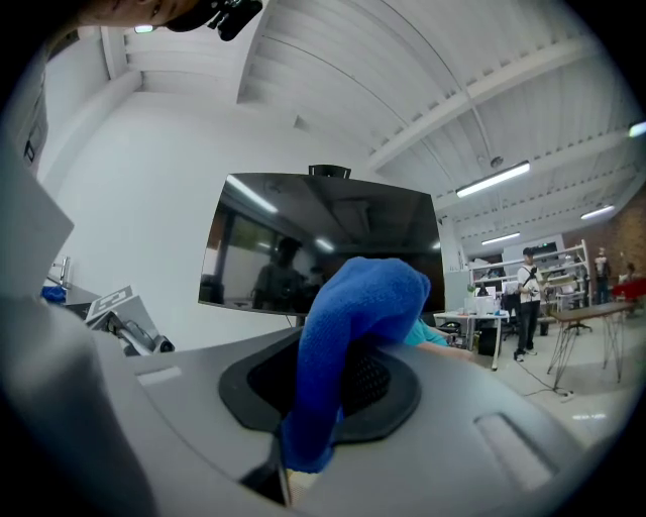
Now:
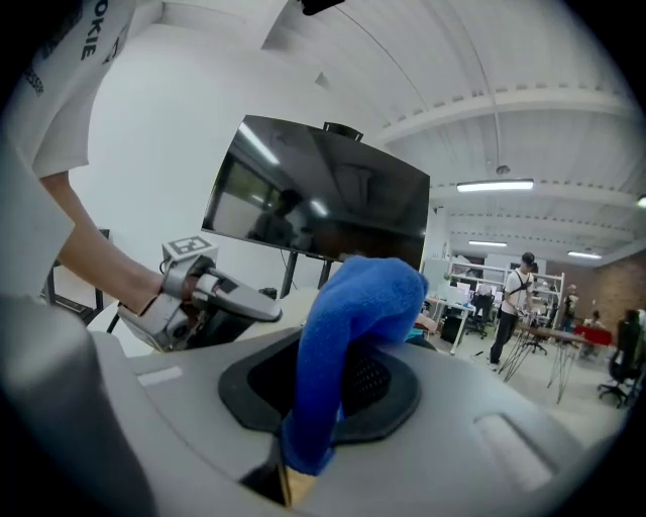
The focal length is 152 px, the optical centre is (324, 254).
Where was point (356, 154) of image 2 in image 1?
[349, 189]
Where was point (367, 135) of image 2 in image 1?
[355, 169]
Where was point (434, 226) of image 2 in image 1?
[444, 238]
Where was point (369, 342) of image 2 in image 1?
on the gripper
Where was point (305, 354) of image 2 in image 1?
on the gripper
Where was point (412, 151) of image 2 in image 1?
[403, 171]
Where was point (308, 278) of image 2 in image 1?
hidden
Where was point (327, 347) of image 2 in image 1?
on the gripper
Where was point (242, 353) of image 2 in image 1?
on the gripper
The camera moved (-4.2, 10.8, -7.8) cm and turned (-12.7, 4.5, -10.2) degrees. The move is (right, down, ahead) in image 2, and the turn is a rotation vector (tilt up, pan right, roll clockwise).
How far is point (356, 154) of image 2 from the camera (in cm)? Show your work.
Match in image 1: (349, 189)
Lens distortion: too large to triangulate
Estimated depth ≈ 75.2 cm
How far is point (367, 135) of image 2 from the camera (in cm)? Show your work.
Match in image 1: (355, 169)
Lens distortion: too large to triangulate
Estimated depth ≈ 161.6 cm
